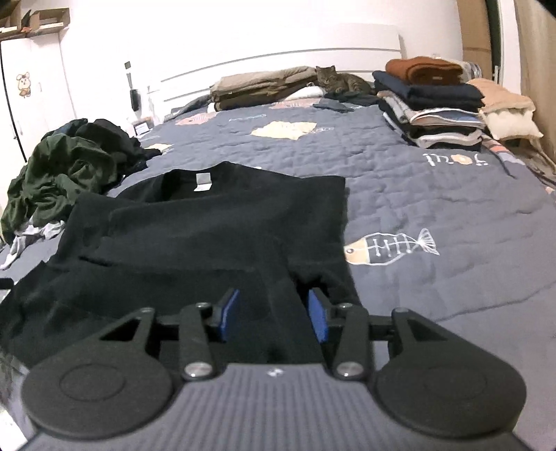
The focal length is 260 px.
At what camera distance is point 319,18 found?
1.26 metres

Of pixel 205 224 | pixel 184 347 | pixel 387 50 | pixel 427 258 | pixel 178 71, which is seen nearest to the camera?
pixel 184 347

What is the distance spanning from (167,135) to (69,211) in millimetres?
744

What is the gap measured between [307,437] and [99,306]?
12.55 inches

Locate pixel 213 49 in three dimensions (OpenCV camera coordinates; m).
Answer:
(-0.431, -1.291, 1.453)

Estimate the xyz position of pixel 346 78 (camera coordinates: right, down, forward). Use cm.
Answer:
(42.8, -90.9, 128.2)

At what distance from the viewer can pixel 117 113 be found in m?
1.82

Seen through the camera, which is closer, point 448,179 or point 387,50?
point 448,179

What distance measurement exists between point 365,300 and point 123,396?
9.52 inches

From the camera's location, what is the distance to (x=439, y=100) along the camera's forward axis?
1.636ft

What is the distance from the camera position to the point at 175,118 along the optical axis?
1519 mm

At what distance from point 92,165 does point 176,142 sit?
45.1cm

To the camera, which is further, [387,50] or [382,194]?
[387,50]

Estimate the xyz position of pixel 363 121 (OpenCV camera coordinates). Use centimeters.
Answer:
(31.3, -38.8, 81.0)

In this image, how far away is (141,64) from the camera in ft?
5.14

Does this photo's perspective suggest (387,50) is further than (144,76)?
No

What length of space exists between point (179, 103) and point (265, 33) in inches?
32.05

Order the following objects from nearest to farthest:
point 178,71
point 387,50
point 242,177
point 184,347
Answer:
point 184,347
point 242,177
point 387,50
point 178,71

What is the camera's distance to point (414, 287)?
0.24 metres

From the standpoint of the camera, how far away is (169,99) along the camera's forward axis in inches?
66.11

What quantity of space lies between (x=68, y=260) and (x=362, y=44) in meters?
1.88

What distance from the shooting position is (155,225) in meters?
0.40

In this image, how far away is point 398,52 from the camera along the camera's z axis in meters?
1.30
